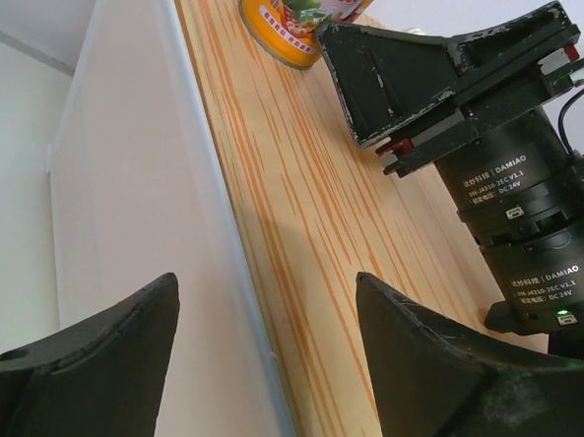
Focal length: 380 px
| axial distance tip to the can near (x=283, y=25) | 158 mm. |
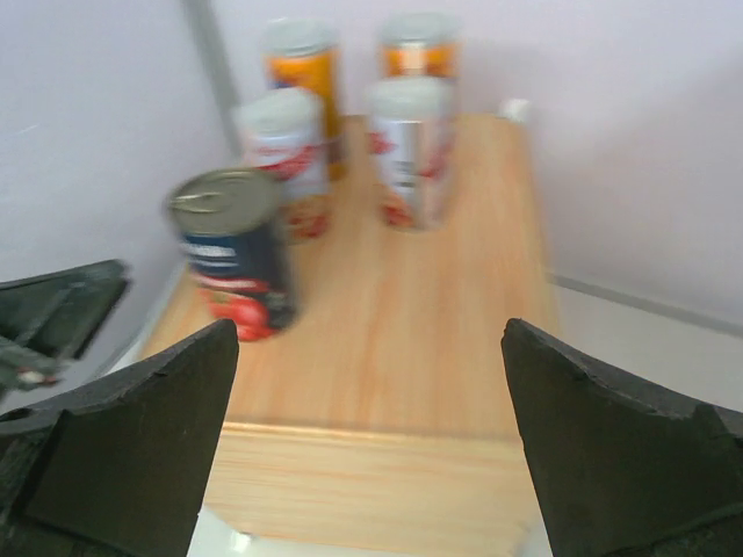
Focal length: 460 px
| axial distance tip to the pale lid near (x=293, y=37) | 315 mm. |
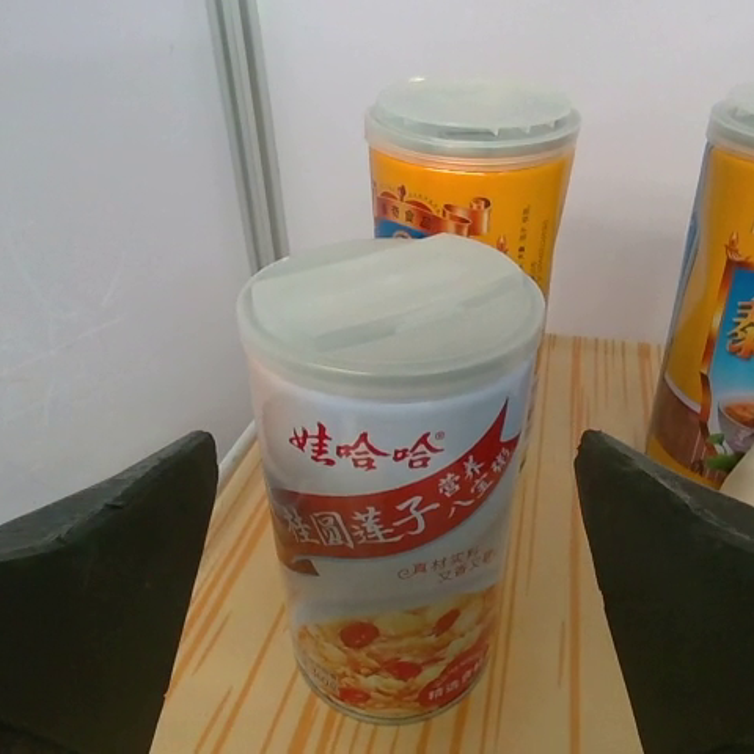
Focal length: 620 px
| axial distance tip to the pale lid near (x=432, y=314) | 6 mm. |
